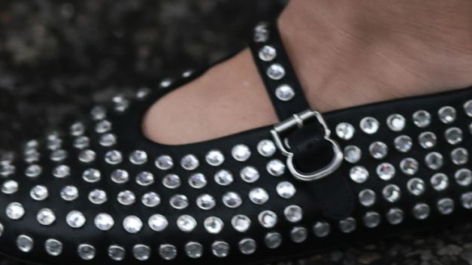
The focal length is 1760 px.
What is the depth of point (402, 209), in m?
0.714
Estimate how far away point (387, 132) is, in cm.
70.5
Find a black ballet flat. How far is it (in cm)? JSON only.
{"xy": [287, 170], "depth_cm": 70.3}
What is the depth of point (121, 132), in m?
0.728
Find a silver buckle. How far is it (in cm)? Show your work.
Location: (290, 154)
Edges: (286, 120), (329, 174)
Apparent size = sqrt((329 - 286)^2 + (174 - 120)^2) = 69 px
Physical size ≈ 2.8 cm
Depth = focal length * physical size / apparent size = 1760 * 2.8 / 69 = 71.4 cm
